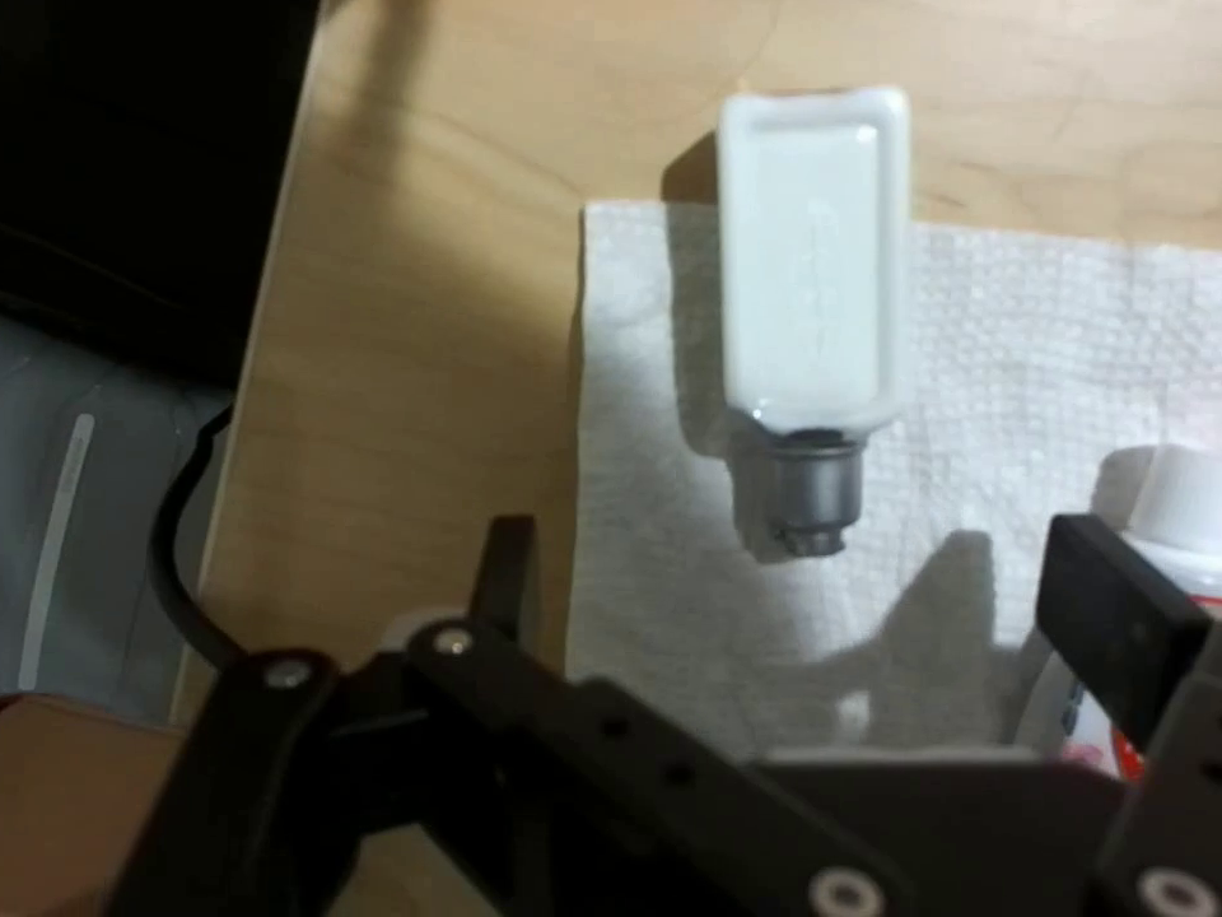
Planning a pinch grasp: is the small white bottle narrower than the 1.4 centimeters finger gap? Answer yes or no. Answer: no
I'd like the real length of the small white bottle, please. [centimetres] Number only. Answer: 7.9
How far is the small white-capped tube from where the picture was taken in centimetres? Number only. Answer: 16.3
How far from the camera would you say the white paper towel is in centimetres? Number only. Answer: 17.4
